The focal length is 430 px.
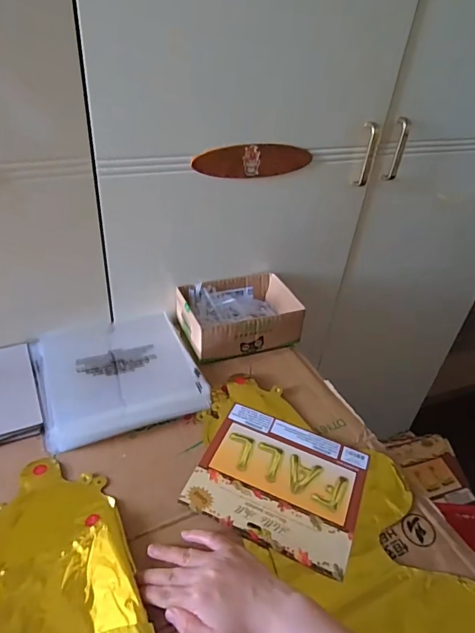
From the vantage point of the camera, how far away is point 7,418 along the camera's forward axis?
0.557 m

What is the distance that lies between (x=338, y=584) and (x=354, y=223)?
597mm

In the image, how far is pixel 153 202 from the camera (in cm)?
69.2

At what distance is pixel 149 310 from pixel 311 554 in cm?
46.2

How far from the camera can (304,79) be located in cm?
70.3

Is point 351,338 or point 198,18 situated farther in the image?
point 351,338

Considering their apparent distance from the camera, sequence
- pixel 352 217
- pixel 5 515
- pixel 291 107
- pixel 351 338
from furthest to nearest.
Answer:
1. pixel 351 338
2. pixel 352 217
3. pixel 291 107
4. pixel 5 515

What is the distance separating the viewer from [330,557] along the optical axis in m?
0.460

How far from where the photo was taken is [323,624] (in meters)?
0.372

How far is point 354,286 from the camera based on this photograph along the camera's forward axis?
1712 mm

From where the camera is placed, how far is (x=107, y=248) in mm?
671

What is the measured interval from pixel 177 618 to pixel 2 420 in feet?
1.075

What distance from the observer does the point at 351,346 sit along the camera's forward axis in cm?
173.1

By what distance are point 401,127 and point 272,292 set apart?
0.351m

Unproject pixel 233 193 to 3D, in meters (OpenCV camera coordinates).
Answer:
(-0.007, -0.209, 0.738)

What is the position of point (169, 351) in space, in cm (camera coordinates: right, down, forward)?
(-10.7, 5.5, 68.4)

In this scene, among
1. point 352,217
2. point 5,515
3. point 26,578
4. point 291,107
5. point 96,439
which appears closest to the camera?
point 26,578

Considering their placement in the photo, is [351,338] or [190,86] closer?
[190,86]

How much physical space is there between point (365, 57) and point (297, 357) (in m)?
0.475

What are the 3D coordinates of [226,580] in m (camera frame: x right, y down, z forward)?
(-0.010, 0.242, 0.398)

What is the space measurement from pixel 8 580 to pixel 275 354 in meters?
0.458

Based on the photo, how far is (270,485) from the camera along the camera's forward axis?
0.519 metres

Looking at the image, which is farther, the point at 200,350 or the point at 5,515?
the point at 200,350
